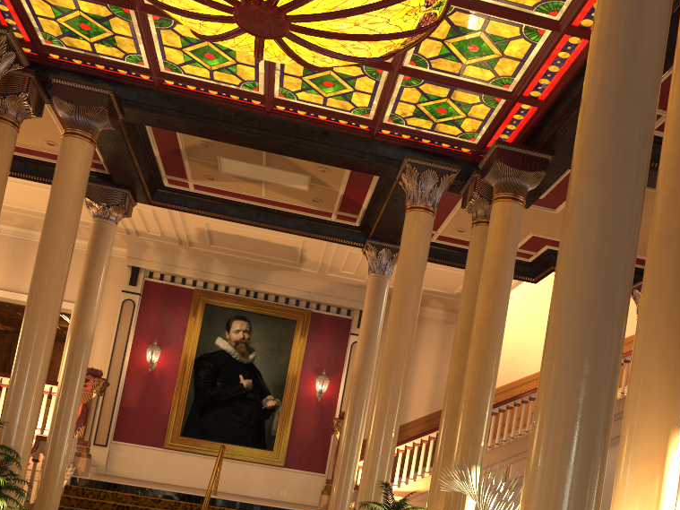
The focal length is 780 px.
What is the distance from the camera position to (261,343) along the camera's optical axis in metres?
16.9

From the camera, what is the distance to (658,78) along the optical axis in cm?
373

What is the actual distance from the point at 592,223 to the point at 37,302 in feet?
22.3

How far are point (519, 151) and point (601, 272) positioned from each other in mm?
5452

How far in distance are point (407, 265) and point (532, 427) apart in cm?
589

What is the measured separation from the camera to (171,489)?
12725mm

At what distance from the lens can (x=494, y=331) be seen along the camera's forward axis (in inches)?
325

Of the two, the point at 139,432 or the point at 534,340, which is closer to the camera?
the point at 139,432

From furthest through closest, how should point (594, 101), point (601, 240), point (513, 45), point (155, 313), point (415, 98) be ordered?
point (155, 313), point (415, 98), point (513, 45), point (594, 101), point (601, 240)

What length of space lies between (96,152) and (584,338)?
32.8ft

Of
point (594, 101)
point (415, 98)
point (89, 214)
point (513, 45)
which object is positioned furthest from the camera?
point (89, 214)

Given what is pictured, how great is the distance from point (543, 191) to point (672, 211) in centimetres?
523

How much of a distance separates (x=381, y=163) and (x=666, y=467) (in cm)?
633

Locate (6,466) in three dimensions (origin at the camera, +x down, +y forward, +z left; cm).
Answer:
(221, 816, 350)

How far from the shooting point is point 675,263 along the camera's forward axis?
4384 mm

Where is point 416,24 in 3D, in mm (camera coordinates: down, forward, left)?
(-1899, 7131, -626)

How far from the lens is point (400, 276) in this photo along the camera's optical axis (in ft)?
30.3

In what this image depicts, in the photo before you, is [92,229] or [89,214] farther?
[89,214]

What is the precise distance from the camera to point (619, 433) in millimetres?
13586

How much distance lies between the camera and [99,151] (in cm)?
1111

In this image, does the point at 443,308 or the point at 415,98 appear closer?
the point at 415,98

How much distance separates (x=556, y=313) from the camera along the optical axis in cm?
346

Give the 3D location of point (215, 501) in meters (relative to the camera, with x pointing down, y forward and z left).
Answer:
(3.96, 12.32, 2.01)
